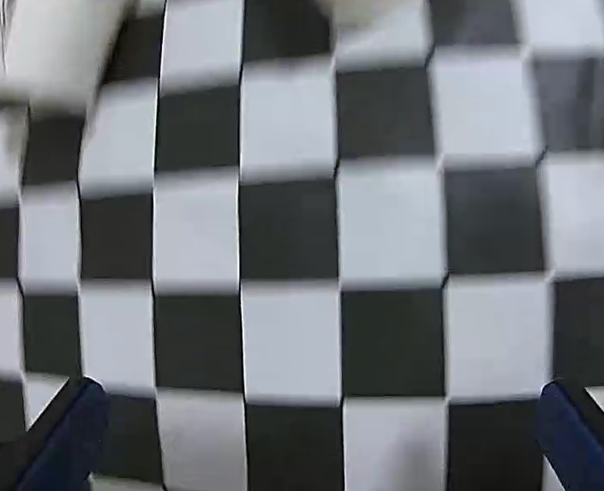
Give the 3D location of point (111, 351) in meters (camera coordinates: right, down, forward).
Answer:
(-0.084, 0.047, 0.219)

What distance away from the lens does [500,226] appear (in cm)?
18.7

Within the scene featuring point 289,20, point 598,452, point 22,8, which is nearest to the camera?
point 598,452

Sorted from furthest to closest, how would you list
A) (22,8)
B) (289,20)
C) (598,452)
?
(289,20) > (22,8) > (598,452)

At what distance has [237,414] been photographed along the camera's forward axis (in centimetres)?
20.4

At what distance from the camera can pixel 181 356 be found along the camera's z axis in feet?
0.693

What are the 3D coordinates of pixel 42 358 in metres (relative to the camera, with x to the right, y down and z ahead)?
(-0.125, 0.055, 0.228)

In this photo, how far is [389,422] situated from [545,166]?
114 mm

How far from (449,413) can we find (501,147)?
4.04 inches

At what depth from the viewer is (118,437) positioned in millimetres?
216

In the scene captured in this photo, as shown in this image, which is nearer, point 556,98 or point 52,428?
point 52,428

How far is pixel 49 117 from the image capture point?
0.236m

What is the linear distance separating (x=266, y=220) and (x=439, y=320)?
3.01 inches

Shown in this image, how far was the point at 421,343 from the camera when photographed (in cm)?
19.0

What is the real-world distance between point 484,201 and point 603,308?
6.2 centimetres

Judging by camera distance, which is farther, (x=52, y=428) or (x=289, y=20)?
(x=289, y=20)

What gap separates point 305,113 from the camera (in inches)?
8.14

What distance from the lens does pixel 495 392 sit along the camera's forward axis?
182 mm

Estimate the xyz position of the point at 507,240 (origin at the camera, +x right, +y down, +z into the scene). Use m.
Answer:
(0.076, -0.002, 0.186)

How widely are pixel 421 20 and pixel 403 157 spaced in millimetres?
60

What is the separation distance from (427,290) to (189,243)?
9.7 cm

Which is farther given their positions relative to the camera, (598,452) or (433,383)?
(433,383)

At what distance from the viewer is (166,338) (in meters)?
0.213
